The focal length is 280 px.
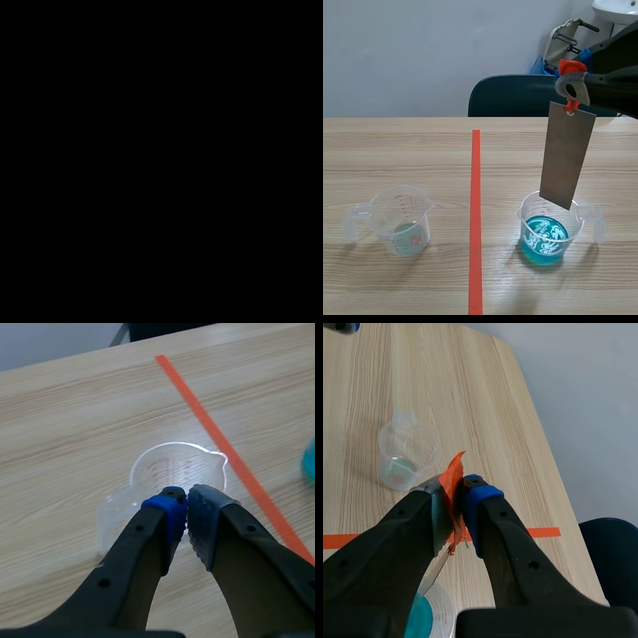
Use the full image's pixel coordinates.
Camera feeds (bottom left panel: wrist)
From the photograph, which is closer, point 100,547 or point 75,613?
point 75,613

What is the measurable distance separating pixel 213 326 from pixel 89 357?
0.892 ft

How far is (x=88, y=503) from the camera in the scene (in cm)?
36.0

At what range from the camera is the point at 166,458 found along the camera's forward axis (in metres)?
0.313

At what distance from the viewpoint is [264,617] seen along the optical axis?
2.51 inches

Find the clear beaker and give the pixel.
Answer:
(177,470)

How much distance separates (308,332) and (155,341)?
1.056ft

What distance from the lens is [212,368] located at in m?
0.517

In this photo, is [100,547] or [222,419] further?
[222,419]

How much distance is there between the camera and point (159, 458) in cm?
31.2

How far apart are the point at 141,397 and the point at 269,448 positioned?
8.62 inches

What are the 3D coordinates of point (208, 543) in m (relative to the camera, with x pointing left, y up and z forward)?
(-0.017, -0.021, 0.092)

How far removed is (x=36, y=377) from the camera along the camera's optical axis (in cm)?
50.7

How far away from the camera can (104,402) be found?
0.468 m

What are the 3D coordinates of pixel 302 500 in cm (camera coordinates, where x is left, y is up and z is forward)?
(-18.7, -2.6, 35.8)

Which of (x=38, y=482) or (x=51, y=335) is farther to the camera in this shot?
(x=51, y=335)

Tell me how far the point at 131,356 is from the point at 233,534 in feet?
1.739

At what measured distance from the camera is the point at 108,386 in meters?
0.492
